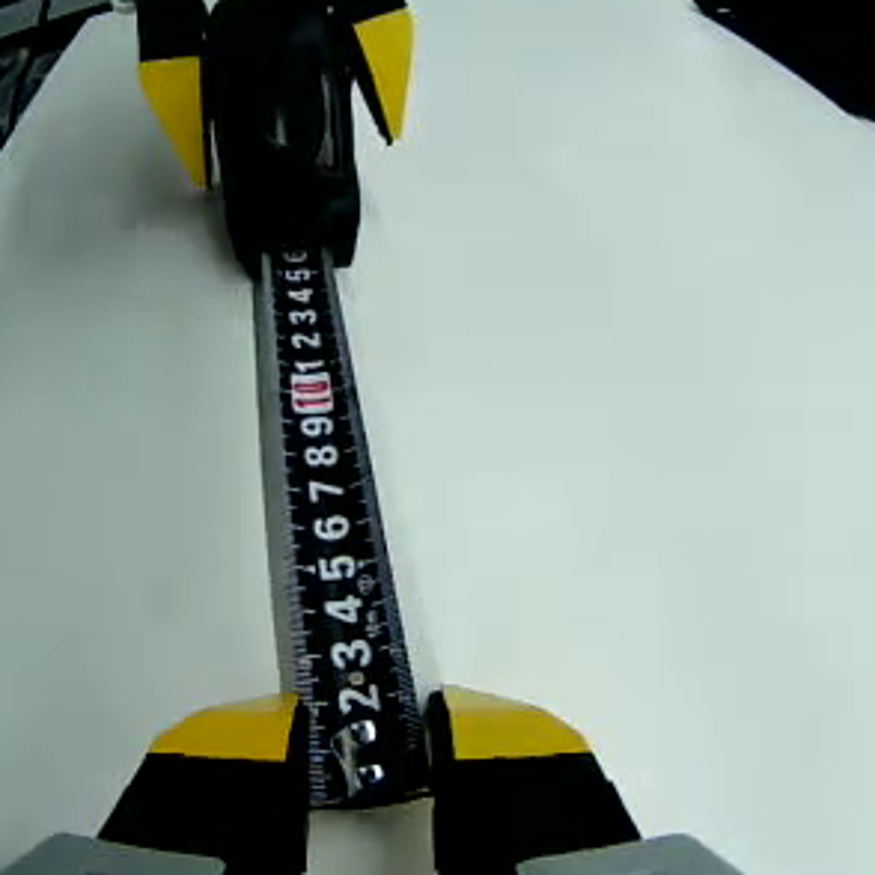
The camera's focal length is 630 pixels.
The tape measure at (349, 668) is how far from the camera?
122 mm.
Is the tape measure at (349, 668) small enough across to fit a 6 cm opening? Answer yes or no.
Yes.
